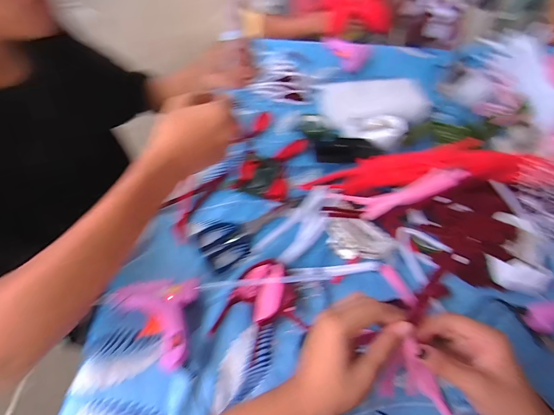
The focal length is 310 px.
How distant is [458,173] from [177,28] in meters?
0.87

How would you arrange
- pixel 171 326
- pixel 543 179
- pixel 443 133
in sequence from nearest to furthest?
pixel 171 326 → pixel 543 179 → pixel 443 133

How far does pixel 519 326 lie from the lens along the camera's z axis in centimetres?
37.4

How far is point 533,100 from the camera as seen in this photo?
1.853 feet

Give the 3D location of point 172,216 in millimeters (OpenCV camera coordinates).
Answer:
(-157, 14, 481)

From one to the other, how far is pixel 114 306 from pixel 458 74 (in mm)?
766

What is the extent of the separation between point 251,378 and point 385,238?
248 mm

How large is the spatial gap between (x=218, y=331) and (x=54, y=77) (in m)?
0.50

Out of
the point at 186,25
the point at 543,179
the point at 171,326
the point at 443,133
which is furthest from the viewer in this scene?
the point at 186,25

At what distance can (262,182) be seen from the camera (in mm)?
518

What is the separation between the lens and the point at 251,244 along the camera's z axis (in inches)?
18.23

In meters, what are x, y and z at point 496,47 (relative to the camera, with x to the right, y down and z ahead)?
(0.491, -0.358, 0.676)

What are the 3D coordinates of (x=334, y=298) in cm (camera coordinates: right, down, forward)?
(7.6, 12.1, 41.5)

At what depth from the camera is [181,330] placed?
1.218ft

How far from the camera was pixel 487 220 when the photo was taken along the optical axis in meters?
0.42

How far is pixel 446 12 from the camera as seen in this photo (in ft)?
1.56

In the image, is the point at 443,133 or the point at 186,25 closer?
the point at 443,133

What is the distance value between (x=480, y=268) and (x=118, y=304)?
1.576 feet

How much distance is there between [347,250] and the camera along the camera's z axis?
443 millimetres

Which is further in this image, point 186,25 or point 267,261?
point 186,25

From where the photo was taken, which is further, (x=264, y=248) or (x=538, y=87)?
(x=538, y=87)

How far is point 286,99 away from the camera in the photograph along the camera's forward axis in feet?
2.13

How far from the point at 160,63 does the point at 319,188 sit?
781mm
